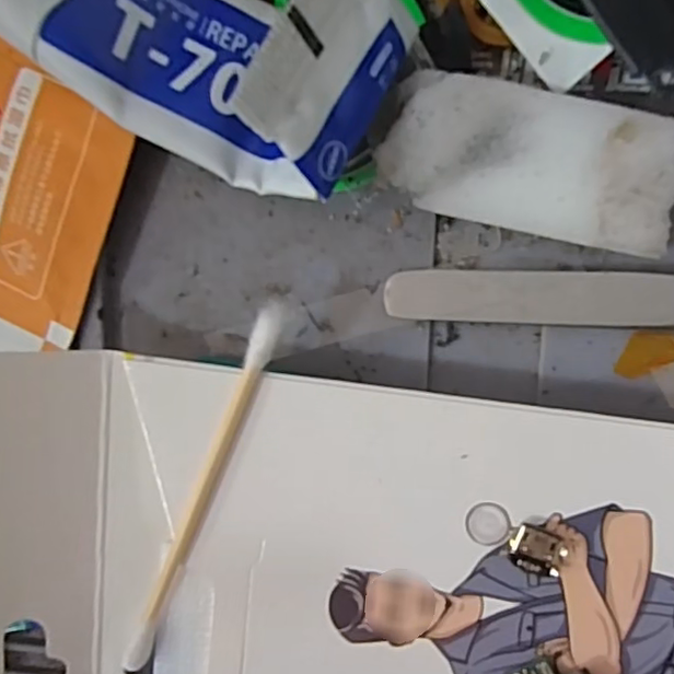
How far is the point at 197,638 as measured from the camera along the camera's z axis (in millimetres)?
118

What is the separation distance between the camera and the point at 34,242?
0.415ft

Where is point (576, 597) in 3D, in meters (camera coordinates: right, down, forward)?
(0.041, 0.045, 0.103)

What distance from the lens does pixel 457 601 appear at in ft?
0.355

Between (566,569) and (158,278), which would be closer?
(566,569)

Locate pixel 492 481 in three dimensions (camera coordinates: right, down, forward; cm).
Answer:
(2.7, 2.5, 10.5)

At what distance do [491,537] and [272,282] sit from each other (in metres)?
0.061

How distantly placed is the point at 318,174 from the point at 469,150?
0.080 feet

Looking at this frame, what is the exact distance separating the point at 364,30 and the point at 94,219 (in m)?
0.059

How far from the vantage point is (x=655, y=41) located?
0.253 feet

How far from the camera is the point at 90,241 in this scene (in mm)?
125

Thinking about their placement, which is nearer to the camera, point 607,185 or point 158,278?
point 607,185

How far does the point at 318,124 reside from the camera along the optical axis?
0.095 metres

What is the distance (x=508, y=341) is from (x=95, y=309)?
0.251ft

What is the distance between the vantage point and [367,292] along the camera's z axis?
0.120 metres

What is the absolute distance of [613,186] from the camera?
0.100 metres

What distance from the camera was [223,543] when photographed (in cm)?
11.6

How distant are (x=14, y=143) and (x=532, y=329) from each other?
0.097 meters

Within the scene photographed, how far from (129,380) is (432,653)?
7.3 cm

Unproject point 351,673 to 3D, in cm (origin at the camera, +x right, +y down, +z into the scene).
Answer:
(0.3, 6.2, 11.2)

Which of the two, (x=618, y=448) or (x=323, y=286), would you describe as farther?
(x=323, y=286)
